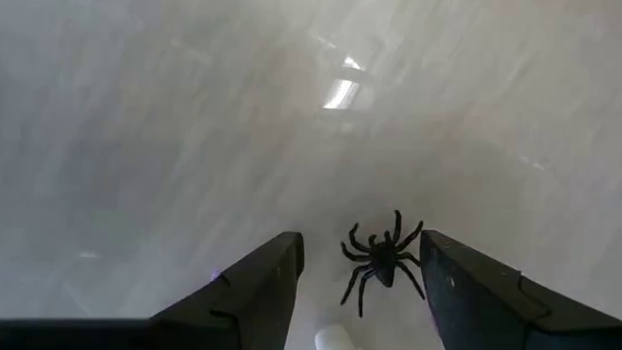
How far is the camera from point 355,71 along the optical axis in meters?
0.085

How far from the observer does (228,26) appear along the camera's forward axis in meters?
0.079

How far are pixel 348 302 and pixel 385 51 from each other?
0.223ft

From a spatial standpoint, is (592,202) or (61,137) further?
(592,202)

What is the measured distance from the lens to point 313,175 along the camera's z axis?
90 mm

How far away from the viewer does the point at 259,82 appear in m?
0.083

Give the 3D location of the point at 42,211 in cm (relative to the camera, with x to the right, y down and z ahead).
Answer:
(-6.2, 0.8, 8.4)

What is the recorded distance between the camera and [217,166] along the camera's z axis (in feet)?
0.285

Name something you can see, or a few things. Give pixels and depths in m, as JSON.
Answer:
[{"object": "black spider", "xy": [380, 256], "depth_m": 0.099}]

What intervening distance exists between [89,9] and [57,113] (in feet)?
0.076

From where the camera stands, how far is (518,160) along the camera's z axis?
9.7 centimetres

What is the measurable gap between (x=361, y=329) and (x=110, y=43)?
0.096m

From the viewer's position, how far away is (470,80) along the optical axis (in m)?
0.089

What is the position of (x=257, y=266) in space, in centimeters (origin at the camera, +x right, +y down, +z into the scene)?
(-1.2, 2.0, 7.9)

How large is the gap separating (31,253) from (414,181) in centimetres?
9.5

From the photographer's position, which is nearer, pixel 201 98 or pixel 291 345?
pixel 201 98

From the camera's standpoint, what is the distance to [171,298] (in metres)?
0.094
